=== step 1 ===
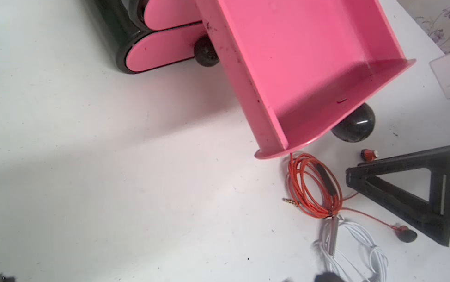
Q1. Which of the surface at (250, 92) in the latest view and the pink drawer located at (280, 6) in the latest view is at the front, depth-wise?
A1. the surface at (250, 92) in the latest view

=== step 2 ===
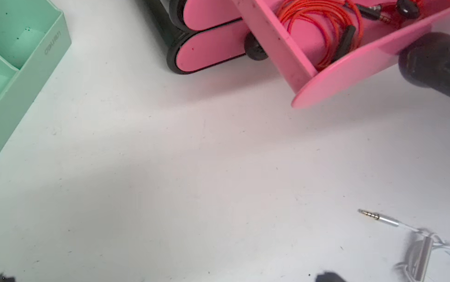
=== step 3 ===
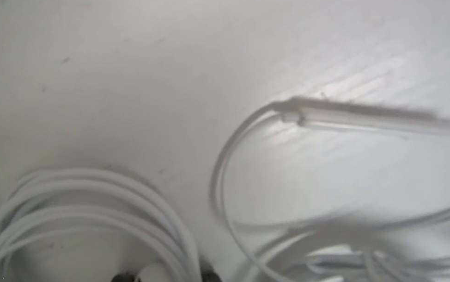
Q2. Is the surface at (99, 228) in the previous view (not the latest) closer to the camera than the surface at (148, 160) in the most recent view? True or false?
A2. false

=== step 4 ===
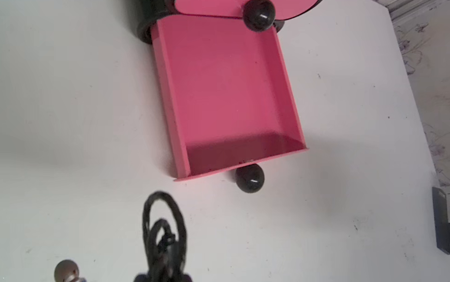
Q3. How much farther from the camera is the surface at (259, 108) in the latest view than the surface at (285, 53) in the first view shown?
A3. 15.3 centimeters

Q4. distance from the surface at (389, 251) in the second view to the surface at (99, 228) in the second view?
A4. 24.3 centimeters

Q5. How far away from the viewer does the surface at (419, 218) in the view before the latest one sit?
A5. 9.8 centimeters

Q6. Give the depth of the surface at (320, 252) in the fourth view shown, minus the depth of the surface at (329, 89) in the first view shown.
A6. 15.6 centimeters

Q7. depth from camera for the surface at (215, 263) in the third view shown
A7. 9.7 centimeters

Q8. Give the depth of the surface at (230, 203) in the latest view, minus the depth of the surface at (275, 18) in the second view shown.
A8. 17.4 centimeters

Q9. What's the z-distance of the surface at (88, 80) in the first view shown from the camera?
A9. 28.0 centimeters

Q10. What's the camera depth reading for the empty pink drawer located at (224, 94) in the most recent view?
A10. 36.6 centimeters

